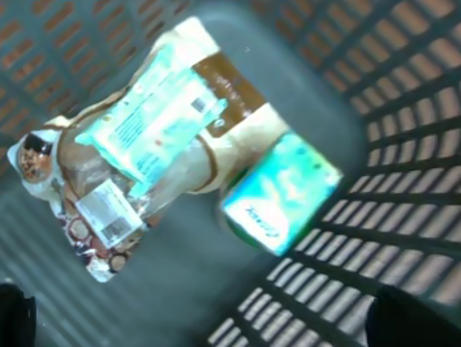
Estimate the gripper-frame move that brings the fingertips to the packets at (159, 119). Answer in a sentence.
In the end effector's own frame, reaching the packets at (159, 119) takes a move of 2.4 cm to the left, 5.5 cm down and 26.4 cm forward.
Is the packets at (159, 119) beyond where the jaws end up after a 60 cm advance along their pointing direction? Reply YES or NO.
NO
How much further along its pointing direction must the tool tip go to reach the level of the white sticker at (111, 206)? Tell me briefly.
Approximately 23.7 cm.
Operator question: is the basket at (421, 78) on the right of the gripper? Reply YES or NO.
YES
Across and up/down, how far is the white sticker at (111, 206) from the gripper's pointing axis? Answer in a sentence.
You'd move 6.6 cm to the left and 12.4 cm down.
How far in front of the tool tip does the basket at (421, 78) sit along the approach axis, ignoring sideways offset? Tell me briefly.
About 23.6 cm.
